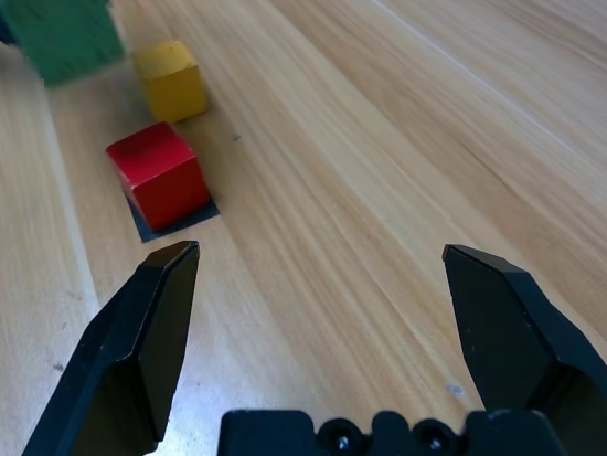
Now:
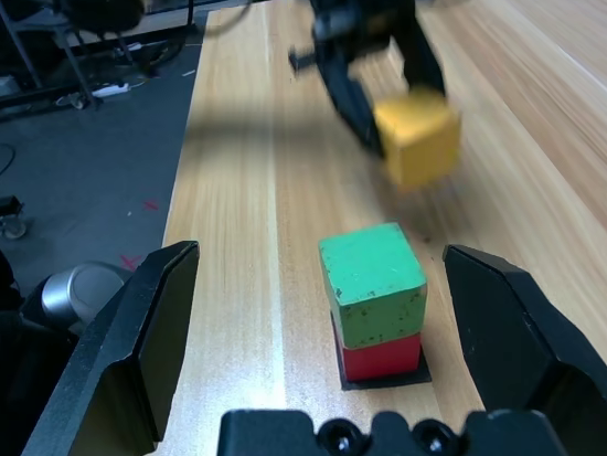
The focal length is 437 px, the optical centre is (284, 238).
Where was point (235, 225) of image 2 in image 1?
[8, 139]
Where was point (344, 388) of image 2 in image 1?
[145, 243]
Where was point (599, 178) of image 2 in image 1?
[337, 40]
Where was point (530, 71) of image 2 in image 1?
out of view
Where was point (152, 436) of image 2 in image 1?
on the gripper
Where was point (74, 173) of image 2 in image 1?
out of view
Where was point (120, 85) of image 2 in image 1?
out of view
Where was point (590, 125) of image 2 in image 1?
[327, 3]
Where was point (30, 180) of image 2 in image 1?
out of view
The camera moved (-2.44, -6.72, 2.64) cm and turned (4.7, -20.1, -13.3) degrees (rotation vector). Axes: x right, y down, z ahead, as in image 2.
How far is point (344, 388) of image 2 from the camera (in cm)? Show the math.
Same point in image 1: (145, 243)
Lens distortion: small
Without the rotation = (145, 243) rotated by (-4.7, 20.1, 13.3) degrees = (300, 265)
Shift in y = 265 − 388 = -123 px
Pixels from centre = 265 − 238 = 27 px
Depth = (focal length × move down − pixels from centre × move ahead) / shift = (437 × (-6.72) − 27 × 2.64) / (-123) = (-2936.64 − 71.28) / (-123) = -3007.92 / (-123) = 24.5 cm
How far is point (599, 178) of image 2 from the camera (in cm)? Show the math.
Same point in image 1: (337, 40)
Lens distortion: small
Without the rotation = (337, 40) rotated by (-4.7, 20.1, 13.3) degrees = (548, 97)
Shift in y = 97 − 178 = -81 px
Pixels from centre = 97 − 238 = -141 px
Depth = (focal length × move down − pixels from centre × move ahead) / shift = (437 × (-6.72) − (-141) × 2.64) / (-81) = (-2936.64 − (-372.24)) / (-81) = -2564.4 / (-81) = 31.7 cm
